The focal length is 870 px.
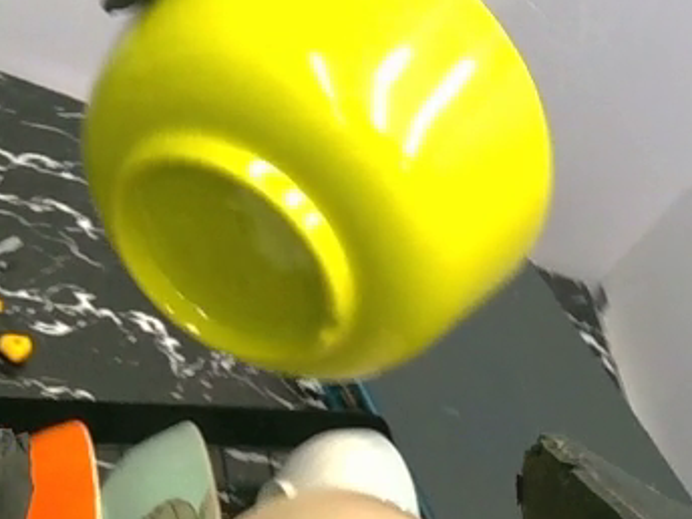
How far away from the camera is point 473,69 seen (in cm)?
16.8

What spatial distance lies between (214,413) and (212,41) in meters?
0.47

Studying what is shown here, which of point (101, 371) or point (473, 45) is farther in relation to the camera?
point (101, 371)

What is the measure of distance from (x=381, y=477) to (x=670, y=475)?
0.38 m

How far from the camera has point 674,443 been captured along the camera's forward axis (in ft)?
2.80

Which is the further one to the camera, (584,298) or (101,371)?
(584,298)

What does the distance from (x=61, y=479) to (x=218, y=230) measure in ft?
0.91

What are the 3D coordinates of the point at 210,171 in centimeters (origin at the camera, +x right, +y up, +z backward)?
(-2.6, 1.6, -17.0)

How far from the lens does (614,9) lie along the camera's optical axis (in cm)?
82.1

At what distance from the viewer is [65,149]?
2.490ft

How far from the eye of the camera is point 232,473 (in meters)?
0.60

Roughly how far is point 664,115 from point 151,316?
0.55 metres

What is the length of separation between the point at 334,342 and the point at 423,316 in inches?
0.77

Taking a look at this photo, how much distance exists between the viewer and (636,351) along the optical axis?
0.95m

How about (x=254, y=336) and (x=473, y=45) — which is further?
(x=254, y=336)

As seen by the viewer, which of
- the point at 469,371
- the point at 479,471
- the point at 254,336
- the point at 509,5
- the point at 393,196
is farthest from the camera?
the point at 509,5

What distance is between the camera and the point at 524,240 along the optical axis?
7.47 inches

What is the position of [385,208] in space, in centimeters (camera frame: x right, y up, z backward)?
(0.7, 0.9, -16.3)

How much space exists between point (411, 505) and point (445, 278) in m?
0.35

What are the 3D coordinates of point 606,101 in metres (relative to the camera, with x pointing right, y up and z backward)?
(0.256, 0.153, -0.888)

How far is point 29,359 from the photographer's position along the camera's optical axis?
23.24 inches

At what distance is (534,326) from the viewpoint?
82.3 cm

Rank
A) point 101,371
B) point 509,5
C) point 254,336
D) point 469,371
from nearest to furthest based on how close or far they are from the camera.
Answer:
point 254,336, point 101,371, point 469,371, point 509,5
